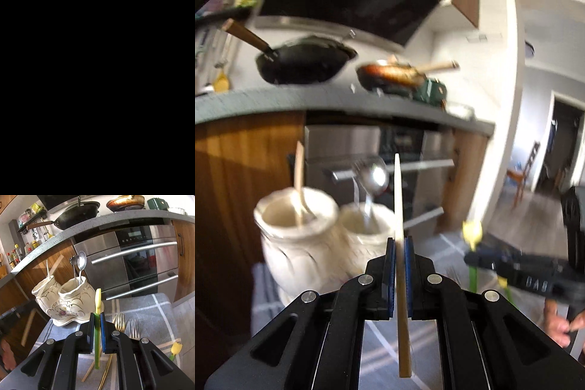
Input: Does the grey checked cloth @ x=377, y=336 lie beyond 0.37 m of the camera?
Output: no
Input: Could you check if the metal spoon @ x=375, y=180 is closer to the camera than 0.5 m?
Output: yes
Input: Point x=500, y=130 or the cream two-pot ceramic holder @ x=302, y=240: which one is nearer the camera?
Output: the cream two-pot ceramic holder @ x=302, y=240
Input: So how much further back is point x=355, y=82 than point x=278, y=70, then?
Output: around 0.515 m
